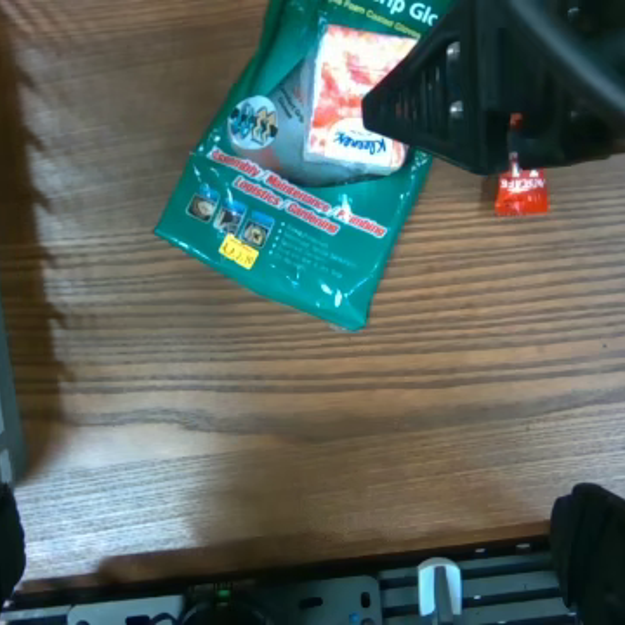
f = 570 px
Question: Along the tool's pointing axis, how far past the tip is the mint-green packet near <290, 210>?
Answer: 10.1 in

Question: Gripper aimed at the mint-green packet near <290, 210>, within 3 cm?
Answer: Yes

